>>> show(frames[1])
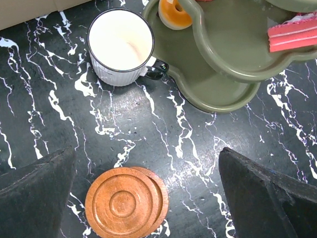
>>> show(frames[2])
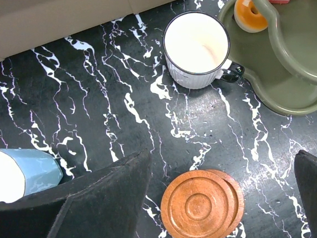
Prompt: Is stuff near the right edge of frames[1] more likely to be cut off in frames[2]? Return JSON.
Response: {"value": "yes"}

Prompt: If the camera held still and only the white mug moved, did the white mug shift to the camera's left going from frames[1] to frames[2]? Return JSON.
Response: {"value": "no"}

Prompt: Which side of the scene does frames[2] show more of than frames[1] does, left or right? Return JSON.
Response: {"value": "left"}

